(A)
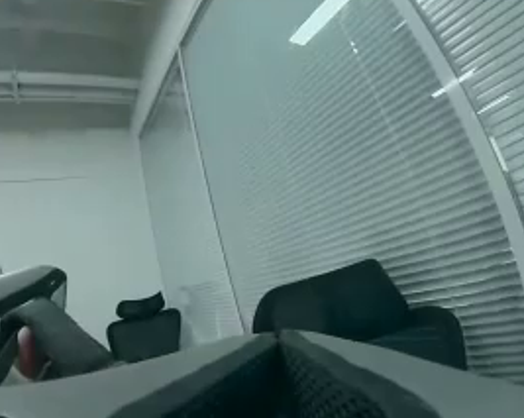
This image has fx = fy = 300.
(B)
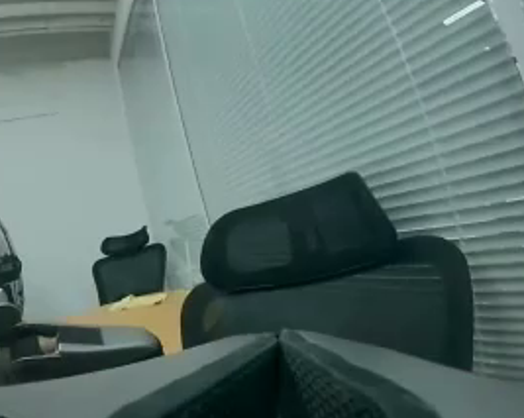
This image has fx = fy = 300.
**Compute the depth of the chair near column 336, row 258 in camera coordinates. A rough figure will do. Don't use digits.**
Forty-seven centimetres

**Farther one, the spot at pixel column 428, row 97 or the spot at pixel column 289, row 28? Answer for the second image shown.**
The spot at pixel column 289, row 28

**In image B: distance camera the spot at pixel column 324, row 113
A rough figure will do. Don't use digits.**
Fifty-seven centimetres

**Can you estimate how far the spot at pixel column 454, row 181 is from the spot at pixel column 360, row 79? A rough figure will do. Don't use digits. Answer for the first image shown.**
Thirty-four centimetres

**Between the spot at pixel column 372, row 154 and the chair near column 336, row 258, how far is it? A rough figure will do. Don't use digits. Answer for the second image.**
Twenty centimetres

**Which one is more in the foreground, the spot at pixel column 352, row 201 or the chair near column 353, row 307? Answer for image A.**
The chair near column 353, row 307

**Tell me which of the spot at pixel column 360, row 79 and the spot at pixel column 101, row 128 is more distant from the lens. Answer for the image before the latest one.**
The spot at pixel column 101, row 128

